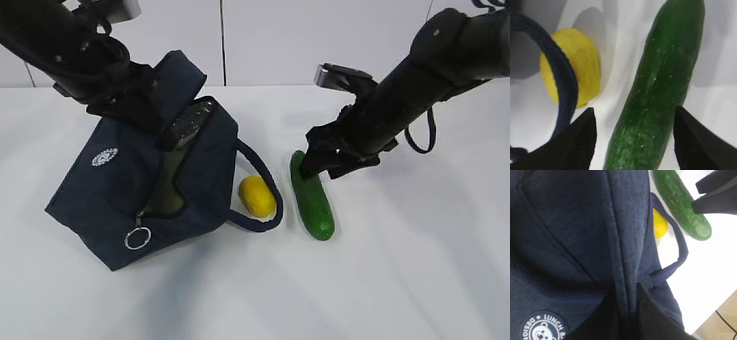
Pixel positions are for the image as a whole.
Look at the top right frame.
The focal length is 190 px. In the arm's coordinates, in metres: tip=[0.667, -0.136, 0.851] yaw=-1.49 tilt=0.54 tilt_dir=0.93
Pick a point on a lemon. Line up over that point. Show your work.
Lemon: at (582, 60)
Spot straight below the gripper: (661, 101)
Error right in the image ≈ -0.073 m
Error up in the image ≈ 0.040 m
Image right, in the arm's axes = (cos(yaw), sin(yaw)) = (cos(-1.49), sin(-1.49)) = (0.081, -0.997)
Image up, in the arm's axes = (-sin(yaw), cos(yaw)) = (0.997, 0.081)
Move = error right · image right + error up · image up = -0.073 · (0.081, -0.997) + 0.040 · (0.997, 0.081) = (0.034, 0.076) m
Target = tip + move = (0.667, -0.136) + (0.034, 0.076) = (0.701, -0.060) m
Length of the move = √(0.034² + 0.076²) = 0.083 m
Lined up to begin with (within 0.02 m)? 0.083 ≥ 0.02, so no
